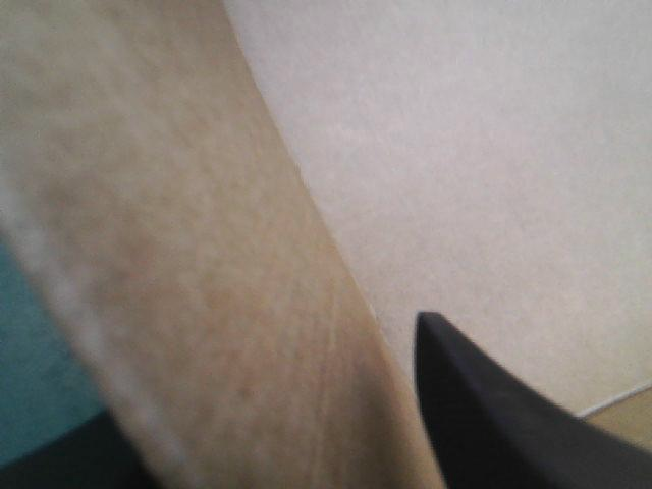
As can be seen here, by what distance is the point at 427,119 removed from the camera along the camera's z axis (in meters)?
0.148

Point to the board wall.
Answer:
[205, 285]

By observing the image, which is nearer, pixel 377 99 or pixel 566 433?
pixel 566 433

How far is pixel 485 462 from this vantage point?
77mm

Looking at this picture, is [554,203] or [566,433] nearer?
[566,433]

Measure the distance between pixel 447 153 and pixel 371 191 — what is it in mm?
25

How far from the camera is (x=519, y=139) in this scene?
0.151 m

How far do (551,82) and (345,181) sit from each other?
0.066m

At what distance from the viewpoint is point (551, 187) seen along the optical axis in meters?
0.155

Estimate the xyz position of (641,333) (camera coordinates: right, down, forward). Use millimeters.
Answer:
(105, 38, 168)

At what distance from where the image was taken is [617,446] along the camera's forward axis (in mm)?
67

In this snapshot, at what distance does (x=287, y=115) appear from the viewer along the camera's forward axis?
0.146 m

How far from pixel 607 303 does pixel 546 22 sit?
0.090 m

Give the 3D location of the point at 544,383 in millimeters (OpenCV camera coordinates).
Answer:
(74, 55, 170)

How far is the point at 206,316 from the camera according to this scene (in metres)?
0.070

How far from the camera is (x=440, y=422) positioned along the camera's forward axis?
100 mm

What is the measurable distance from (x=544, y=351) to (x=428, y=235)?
0.187 feet
